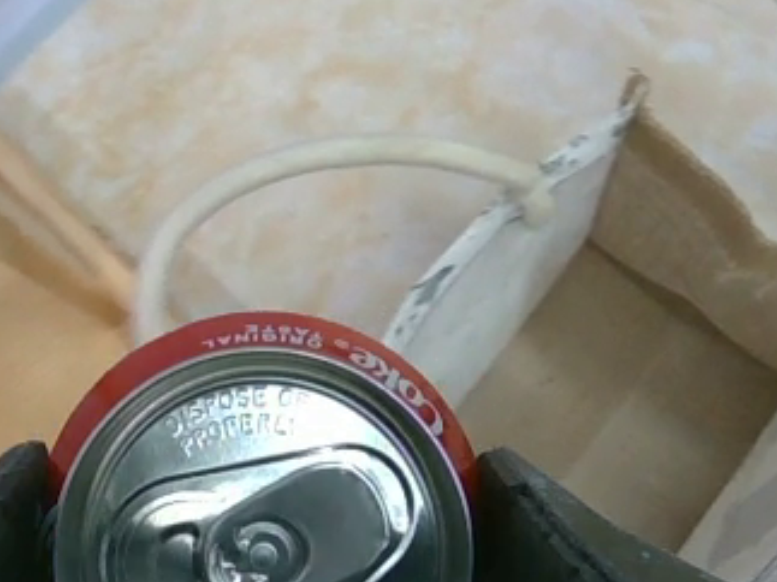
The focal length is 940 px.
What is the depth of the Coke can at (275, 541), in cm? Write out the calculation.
Real size ~ 5.4 cm
Edges: (51, 541), (470, 541)
Size in pixels = 470 - 51 = 419 px
Depth = focal length * real size / size in pixels = 940 * 5.4 / 419 = 12.1 cm
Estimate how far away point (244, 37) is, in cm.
53.5
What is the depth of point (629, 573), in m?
0.094
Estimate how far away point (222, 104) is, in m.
0.528
